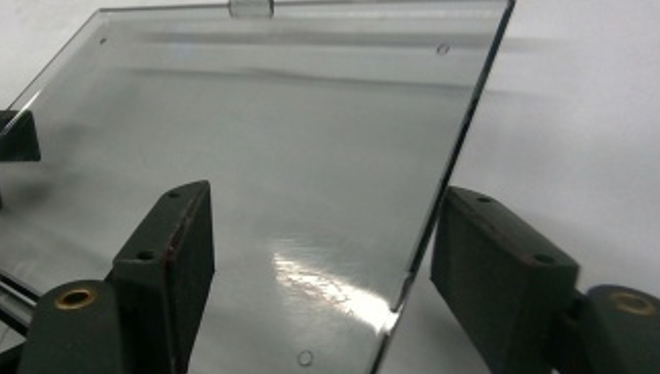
Which of these two is further from the camera: the spot at (123, 301), the spot at (640, 95)? -> spot at (640, 95)
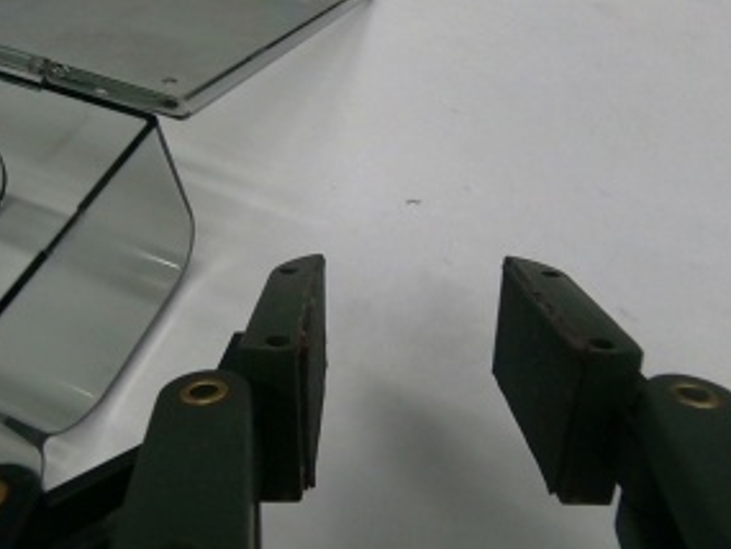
Which of these two is further from the camera: the spot at (350, 506), the spot at (178, 311)? -> spot at (178, 311)
